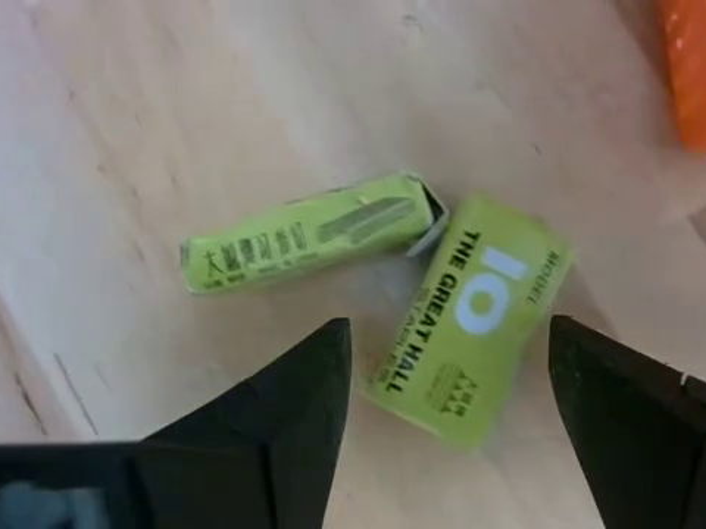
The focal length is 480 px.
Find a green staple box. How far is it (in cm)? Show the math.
Location: (441, 381)
Endpoints: (420, 425), (526, 216)
Apparent size = sqrt((526 - 420)^2 + (425 - 216)^2) = 234 px
Real size: about 5.3 cm
Distance = focal length * real size / apparent size = 480 * 5.3 / 234 = 10.9 cm
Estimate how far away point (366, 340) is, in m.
0.124
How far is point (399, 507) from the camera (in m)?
0.123
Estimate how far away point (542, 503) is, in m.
0.124
